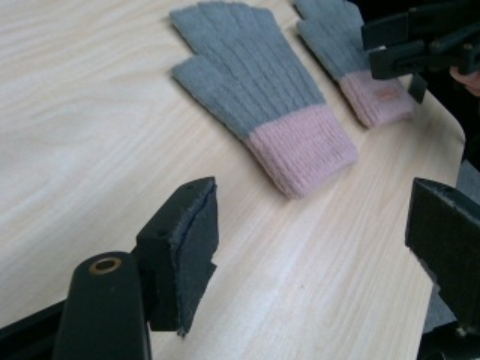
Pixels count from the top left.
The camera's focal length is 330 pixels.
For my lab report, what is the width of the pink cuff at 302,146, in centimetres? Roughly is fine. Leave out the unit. 5
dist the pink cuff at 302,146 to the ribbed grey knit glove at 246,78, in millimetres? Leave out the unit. 62
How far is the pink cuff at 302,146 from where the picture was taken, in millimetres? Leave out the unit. 214
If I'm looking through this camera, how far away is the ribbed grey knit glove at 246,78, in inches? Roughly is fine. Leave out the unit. 9
